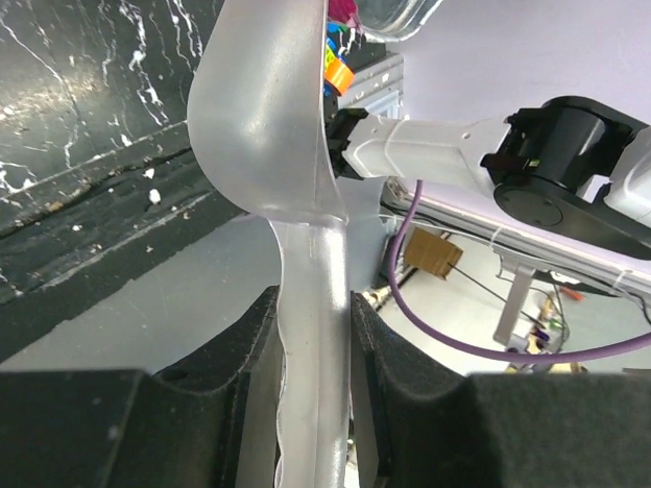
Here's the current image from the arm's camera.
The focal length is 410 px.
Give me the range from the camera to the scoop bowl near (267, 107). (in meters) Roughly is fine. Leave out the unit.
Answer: 0.13
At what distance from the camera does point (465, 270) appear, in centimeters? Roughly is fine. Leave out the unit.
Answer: 298
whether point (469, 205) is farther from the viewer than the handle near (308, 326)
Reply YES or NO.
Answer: YES.
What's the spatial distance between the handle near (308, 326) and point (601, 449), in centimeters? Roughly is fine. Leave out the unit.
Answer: 10
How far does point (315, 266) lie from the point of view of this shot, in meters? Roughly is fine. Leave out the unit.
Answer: 0.13
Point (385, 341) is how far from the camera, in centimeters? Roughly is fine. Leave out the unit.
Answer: 9
